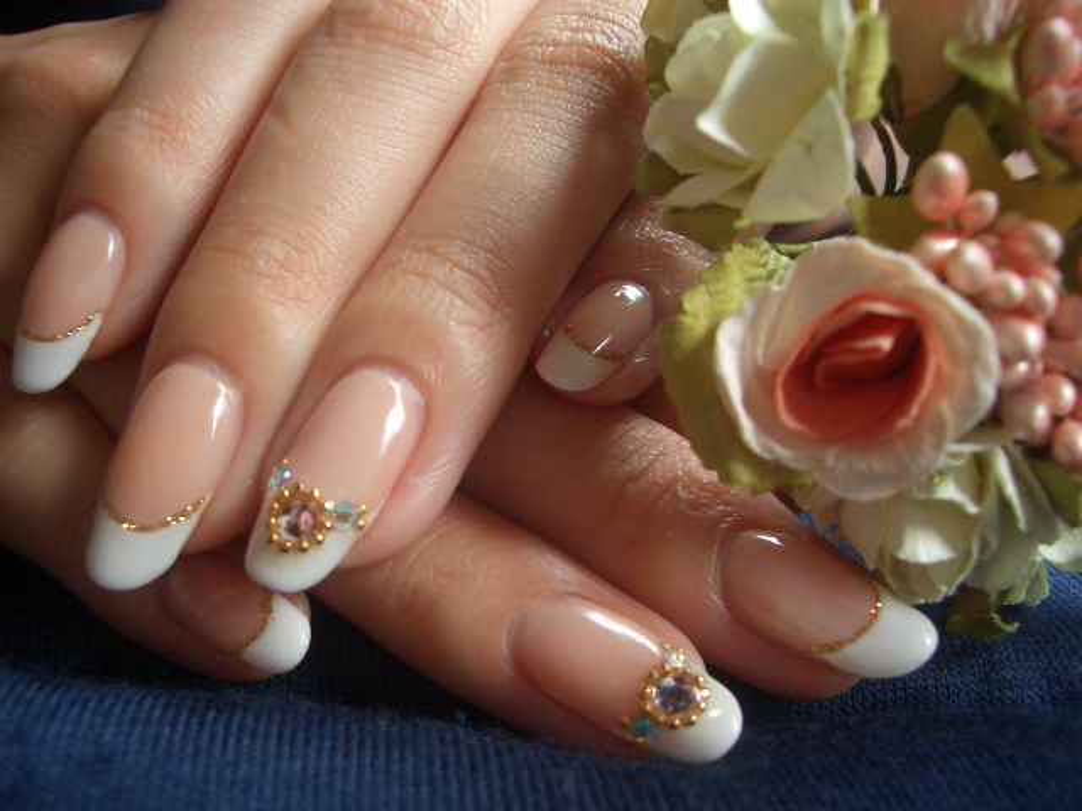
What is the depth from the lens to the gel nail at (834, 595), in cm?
11.2
